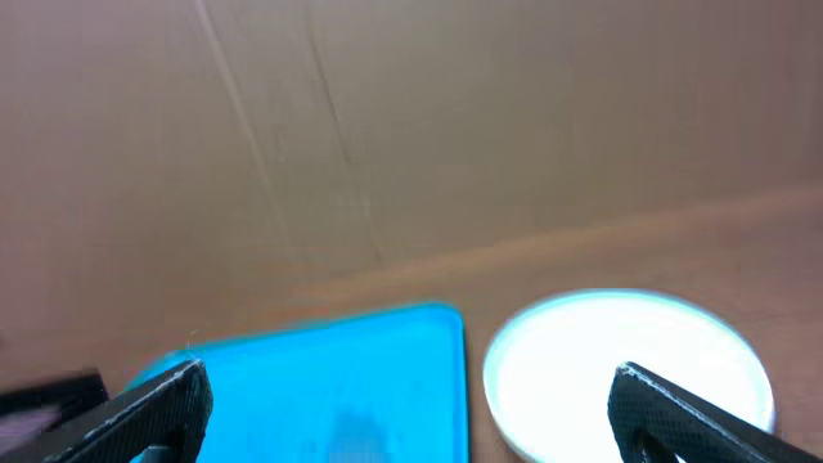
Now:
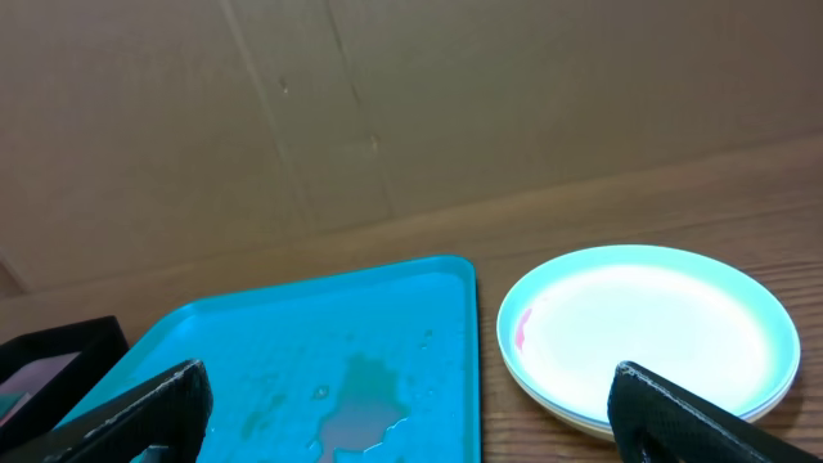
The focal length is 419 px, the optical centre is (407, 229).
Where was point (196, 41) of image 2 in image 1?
[193, 101]
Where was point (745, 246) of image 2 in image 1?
[720, 294]
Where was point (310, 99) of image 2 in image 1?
[302, 154]
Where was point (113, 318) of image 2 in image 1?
[94, 368]
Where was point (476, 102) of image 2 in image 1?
[461, 156]
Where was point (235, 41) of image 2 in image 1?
[231, 101]
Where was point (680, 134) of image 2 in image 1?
[655, 184]
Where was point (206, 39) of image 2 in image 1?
[203, 98]
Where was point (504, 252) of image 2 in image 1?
[491, 302]
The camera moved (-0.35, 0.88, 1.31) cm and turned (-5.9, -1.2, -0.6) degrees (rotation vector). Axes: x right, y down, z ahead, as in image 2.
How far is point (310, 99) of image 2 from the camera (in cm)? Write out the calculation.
Match in image 1: (302, 154)
Lens distortion: small
With the camera's turn undone = (302, 154) rotated by (5.9, 1.2, 0.6) degrees = (310, 108)
Parallax in y = 108 - 99 = 9 px, too small to triangulate
Depth ≈ 59.7 cm
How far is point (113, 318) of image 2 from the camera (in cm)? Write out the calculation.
Match in image 1: (94, 368)
Lens distortion: small
With the camera's turn undone = (94, 368) rotated by (5.9, 1.2, 0.6) degrees = (115, 317)
Parallax in x = 115 - 113 = 2 px, too small to triangulate
Depth ≈ 52.2 cm
